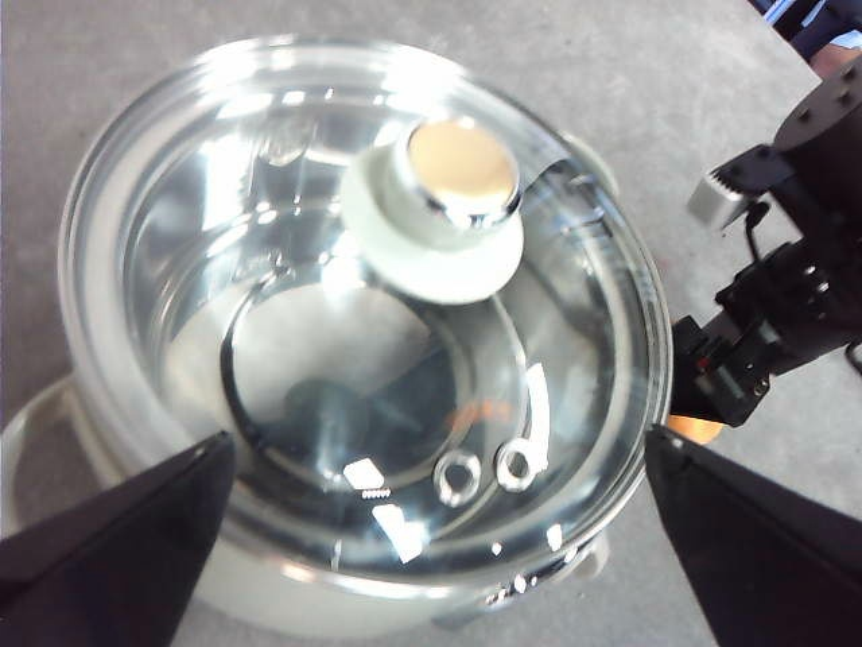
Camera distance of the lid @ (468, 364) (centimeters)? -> 35.3 cm.
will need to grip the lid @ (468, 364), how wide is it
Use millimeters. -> 239 mm.
